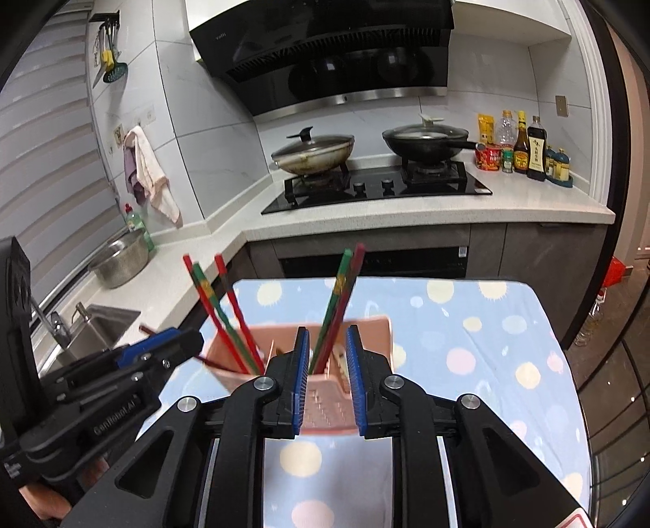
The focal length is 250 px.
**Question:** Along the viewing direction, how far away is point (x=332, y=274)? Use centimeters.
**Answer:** I'd estimate 80.3cm.

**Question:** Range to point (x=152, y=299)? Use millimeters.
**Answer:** Maybe 518mm.

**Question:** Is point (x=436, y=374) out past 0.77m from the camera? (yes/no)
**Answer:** no

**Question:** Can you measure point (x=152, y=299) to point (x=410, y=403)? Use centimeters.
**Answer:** About 64.6cm apart.

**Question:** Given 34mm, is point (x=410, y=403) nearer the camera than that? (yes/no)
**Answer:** no

